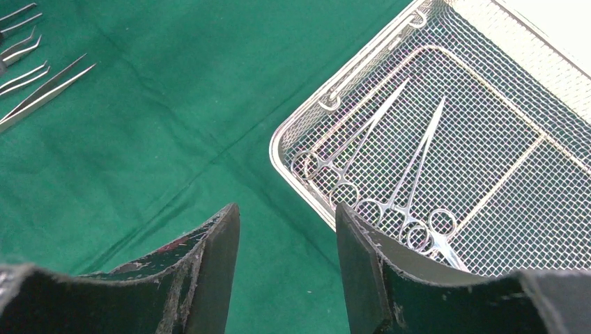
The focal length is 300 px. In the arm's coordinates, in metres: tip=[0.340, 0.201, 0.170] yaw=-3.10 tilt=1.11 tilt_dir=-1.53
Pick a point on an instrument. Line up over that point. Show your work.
Instrument: at (309, 154)
Going straight down, the gripper lands at: (289, 226)
Offset right in the image: about 0.019 m
Offset up in the image: about 0.070 m
Image right, in the arm's axes = (cos(yaw), sin(yaw)) = (cos(-3.10), sin(-3.10)) = (-0.999, -0.042)
Image up, in the arm's axes = (-sin(yaw), cos(yaw)) = (0.042, -0.999)
Move = offset right * image right + offset up * image up = 0.019 * (-0.999, -0.042) + 0.070 * (0.042, -0.999) = (-0.016, -0.071) m
Goal = tip + move = (0.340, 0.201) + (-0.016, -0.071) = (0.324, 0.130) m
Length of the move = sqrt((-0.016)^2 + (-0.071)^2) = 0.073 m
Lined up to begin with (within 0.02 m)? 0.073 >= 0.02, so no
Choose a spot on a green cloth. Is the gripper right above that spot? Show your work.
Green cloth: at (140, 151)
Going straight down, the gripper lands at: (289, 226)
Offset right in the image: about -0.155 m
Offset up in the image: about 0.076 m
Image right, in the arm's axes = (cos(yaw), sin(yaw)) = (cos(-3.10), sin(-3.10)) = (-0.999, -0.042)
Image up, in the arm's axes = (-sin(yaw), cos(yaw)) = (0.042, -0.999)
Move = offset right * image right + offset up * image up = -0.155 * (-0.999, -0.042) + 0.076 * (0.042, -0.999) = (0.158, -0.069) m
Goal = tip + move = (0.340, 0.201) + (0.158, -0.069) = (0.498, 0.132) m
Length of the move = sqrt(0.158^2 + (-0.069)^2) = 0.172 m
Lined up (within 0.02 m)? 0.172 >= 0.02, so no
